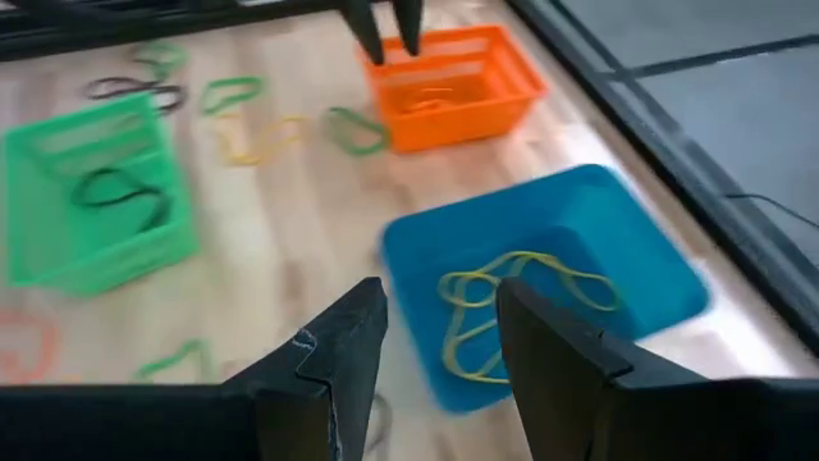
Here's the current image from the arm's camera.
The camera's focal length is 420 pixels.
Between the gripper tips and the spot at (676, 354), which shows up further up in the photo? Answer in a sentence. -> The gripper tips are further up in the photo.
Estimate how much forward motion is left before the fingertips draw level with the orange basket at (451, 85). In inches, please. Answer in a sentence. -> Ignoring sideways offset, the orange basket at (451, 85) is ahead of the fingertips along the gripper's pointing direction by 14.9 inches.
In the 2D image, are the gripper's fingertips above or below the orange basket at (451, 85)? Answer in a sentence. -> The gripper's fingertips appear below the orange basket at (451, 85) in the 2D image.
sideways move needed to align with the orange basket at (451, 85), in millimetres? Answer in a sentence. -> Lining my fingers up with the orange basket at (451, 85) takes a sideways move of 35 millimetres right.
